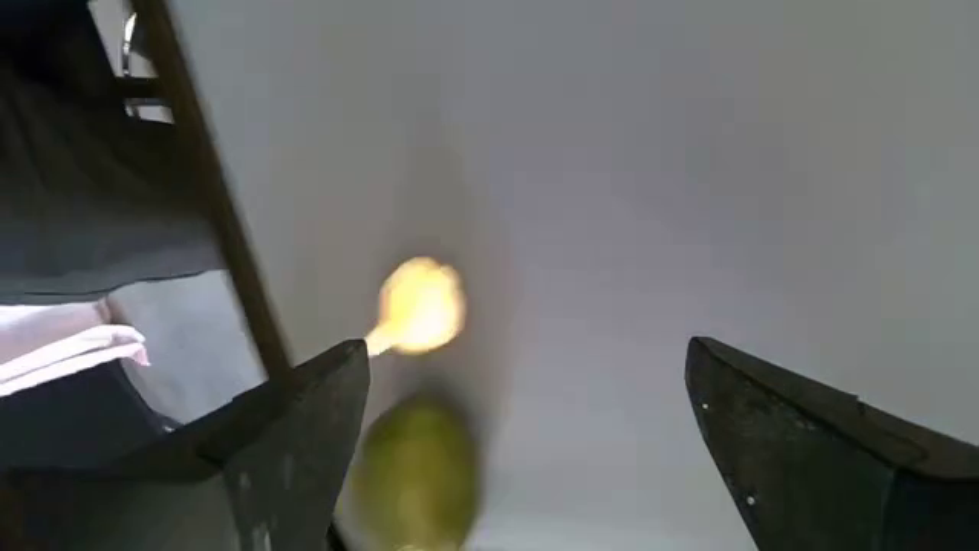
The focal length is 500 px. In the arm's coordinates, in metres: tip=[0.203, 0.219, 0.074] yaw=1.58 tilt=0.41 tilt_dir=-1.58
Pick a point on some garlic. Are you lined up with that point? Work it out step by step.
Garlic: pixel (418, 305)
Going straight down, the gripper lands at: (610, 257)
Gap right in the image ≈ -0.074 m
Gap up in the image ≈ -0.027 m
Image right, in the arm's axes = (cos(yaw), sin(yaw)) = (cos(1.58), sin(1.58)) = (-0.009, 1.000)
Image up, in the arm's axes = (-sin(yaw), cos(yaw)) = (-1.000, -0.009)
Move = gap right · image right + gap up · image up = -0.074 · (-0.009, 1.000) + (-0.027) · (-1.000, -0.009) = (0.028, -0.074) m
Target = tip + move = (0.203, 0.219) + (0.028, -0.074) = (0.231, 0.145) m
Distance to move = √(0.028² + (-0.074)²) = 0.079 m
Lined up (within 0.02 m)? 0.079 ≥ 0.02, so no
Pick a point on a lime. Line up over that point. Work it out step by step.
Lime: pixel (424, 467)
Going straight down, the gripper lands at: (610, 257)
Gap right in the image ≈ -0.066 m
Gap up in the image ≈ -0.094 m
Image right, in the arm's axes = (cos(yaw), sin(yaw)) = (cos(1.58), sin(1.58)) = (-0.009, 1.000)
Image up, in the arm's axes = (-sin(yaw), cos(yaw)) = (-1.000, -0.009)
Move = gap right · image right + gap up · image up = -0.066 · (-0.009, 1.000) + (-0.094) · (-1.000, -0.009) = (0.095, -0.065) m
Target = tip + move = (0.203, 0.219) + (0.095, -0.065) = (0.298, 0.154) m
Distance to move = √(0.095² + (-0.065)²) = 0.115 m
Lined up already (within 0.02 m)? 0.115 ≥ 0.02, so no
